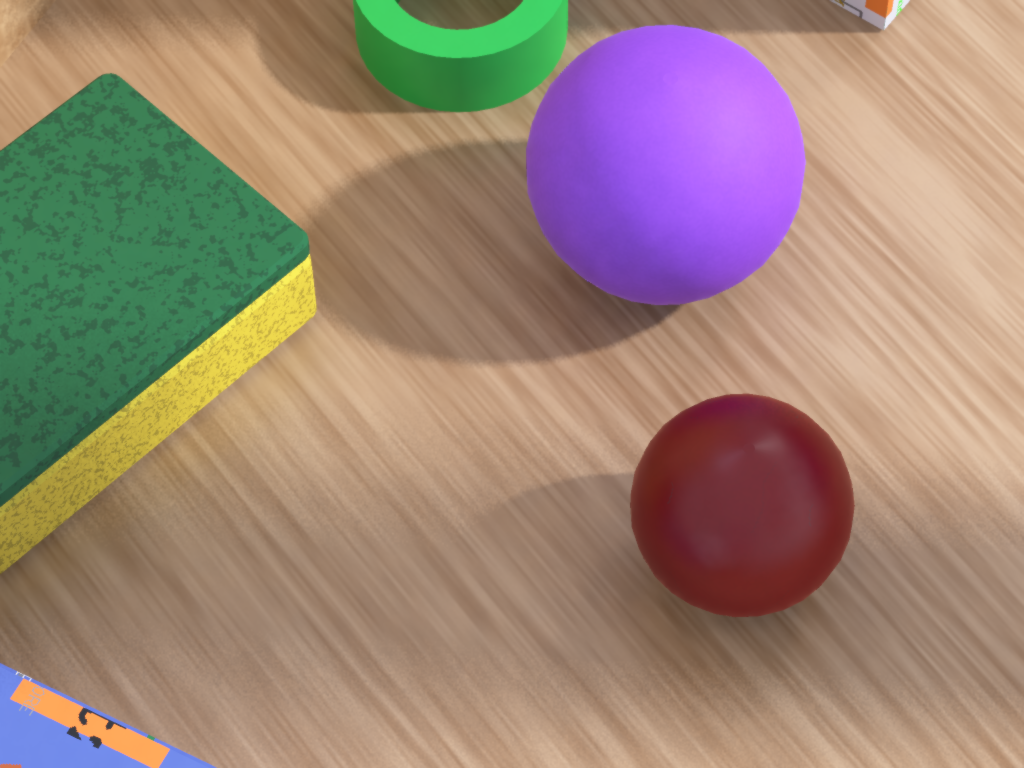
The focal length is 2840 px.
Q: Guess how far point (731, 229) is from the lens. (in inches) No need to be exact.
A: 22
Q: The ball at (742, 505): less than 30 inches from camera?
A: Yes.
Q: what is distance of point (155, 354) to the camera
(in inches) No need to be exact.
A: 22
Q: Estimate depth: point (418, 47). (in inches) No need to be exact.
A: 24
